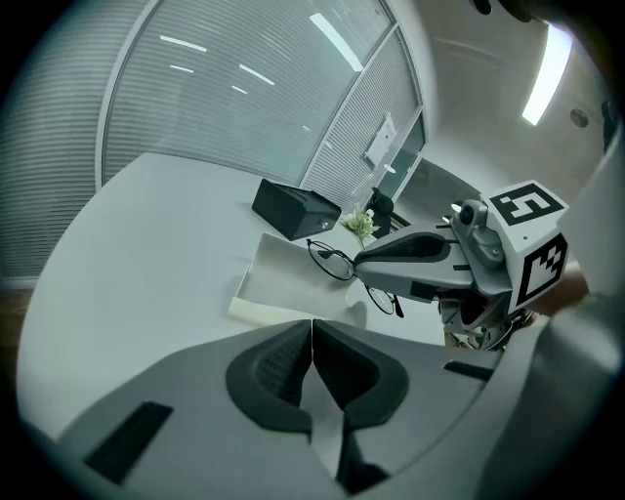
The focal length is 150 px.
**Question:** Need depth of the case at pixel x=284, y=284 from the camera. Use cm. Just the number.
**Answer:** 20.2

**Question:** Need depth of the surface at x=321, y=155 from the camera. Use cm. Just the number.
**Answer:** 94.8

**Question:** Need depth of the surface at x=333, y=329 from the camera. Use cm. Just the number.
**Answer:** 9.1

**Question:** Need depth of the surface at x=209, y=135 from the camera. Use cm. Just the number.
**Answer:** 47.8

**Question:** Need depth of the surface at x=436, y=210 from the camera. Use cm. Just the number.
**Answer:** 231.5

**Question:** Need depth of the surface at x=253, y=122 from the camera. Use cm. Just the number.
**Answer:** 56.0

